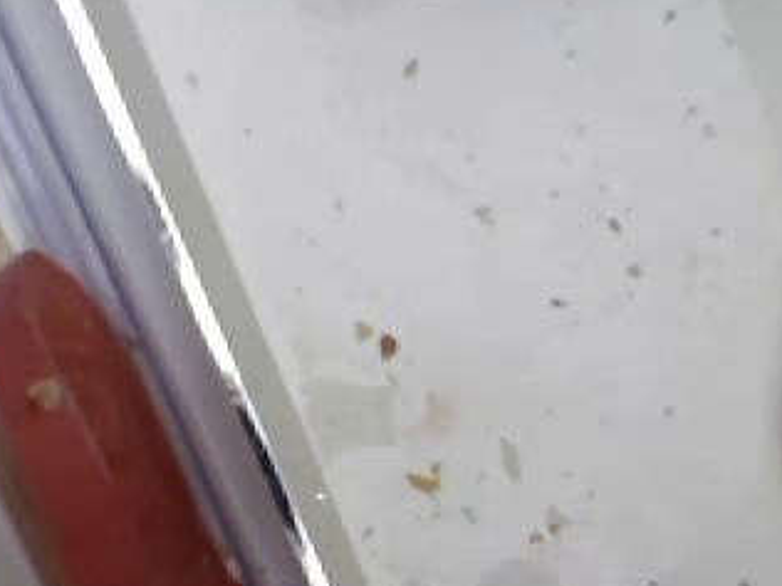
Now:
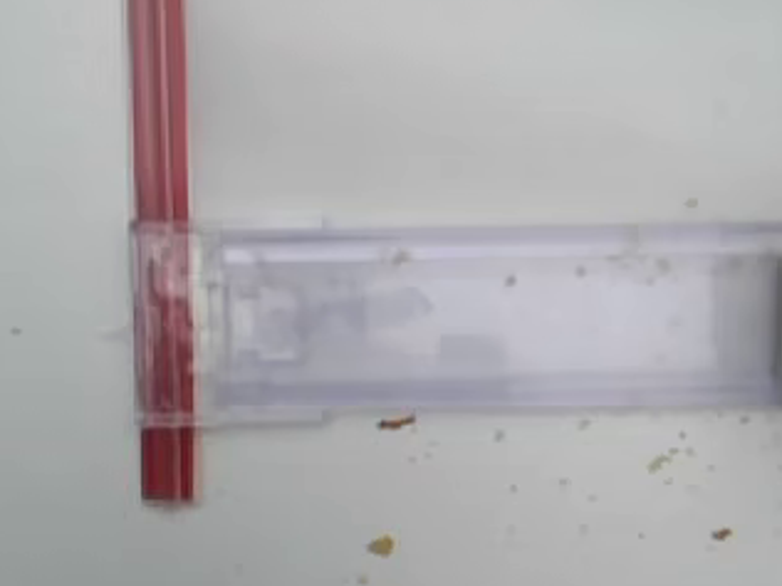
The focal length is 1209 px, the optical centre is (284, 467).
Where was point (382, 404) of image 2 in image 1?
out of view
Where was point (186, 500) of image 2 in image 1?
out of view
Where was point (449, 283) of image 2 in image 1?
out of view
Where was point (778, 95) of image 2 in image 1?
out of view
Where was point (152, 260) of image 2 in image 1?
out of view
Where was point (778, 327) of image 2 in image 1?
out of view
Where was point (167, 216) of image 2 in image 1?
out of view
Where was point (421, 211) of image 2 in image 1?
out of view
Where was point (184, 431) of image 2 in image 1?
out of view
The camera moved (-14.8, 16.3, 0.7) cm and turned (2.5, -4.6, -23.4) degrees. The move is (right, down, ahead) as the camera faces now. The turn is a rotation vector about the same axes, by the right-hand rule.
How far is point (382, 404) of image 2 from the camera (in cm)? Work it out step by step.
Match in image 1: out of view, so can't triangulate
Depth ≈ 23.5 cm
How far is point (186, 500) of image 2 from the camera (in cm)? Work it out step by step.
Match in image 1: out of view, so can't triangulate
Depth ≈ 23.9 cm
